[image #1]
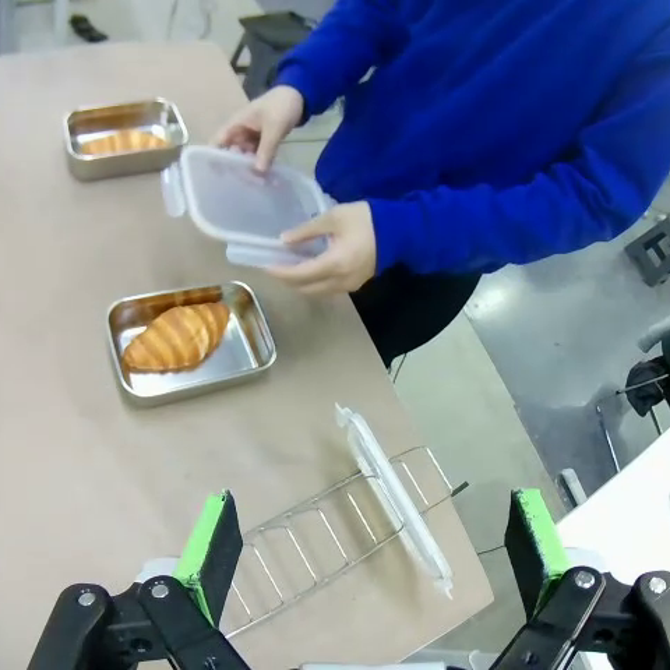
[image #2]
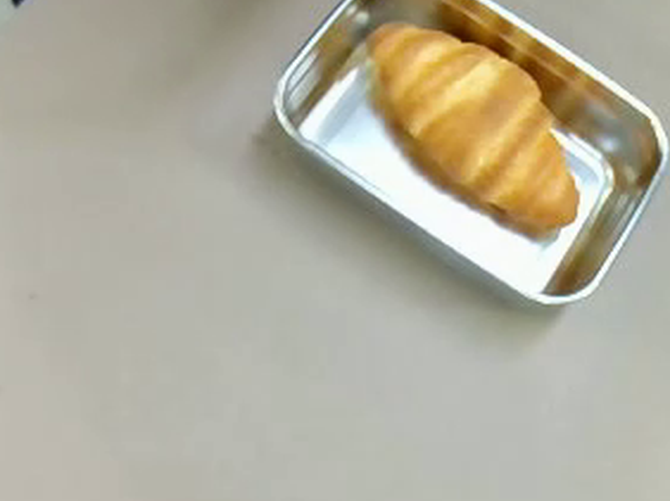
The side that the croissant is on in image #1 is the left.
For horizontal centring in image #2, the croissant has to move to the left.
